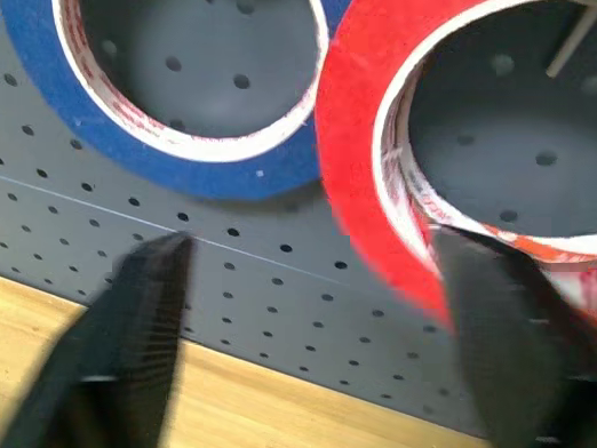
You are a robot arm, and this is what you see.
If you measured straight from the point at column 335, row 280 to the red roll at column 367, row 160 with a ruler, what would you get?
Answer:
9.0cm
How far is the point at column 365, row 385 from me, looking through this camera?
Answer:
26.4cm
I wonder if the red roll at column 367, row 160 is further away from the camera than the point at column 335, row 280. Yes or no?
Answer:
no
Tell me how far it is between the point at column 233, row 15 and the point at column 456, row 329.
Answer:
10.5cm
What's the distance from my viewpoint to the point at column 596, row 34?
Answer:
11.3cm
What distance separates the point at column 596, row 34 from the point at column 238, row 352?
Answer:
23.4cm
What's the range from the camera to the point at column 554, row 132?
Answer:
13.3cm
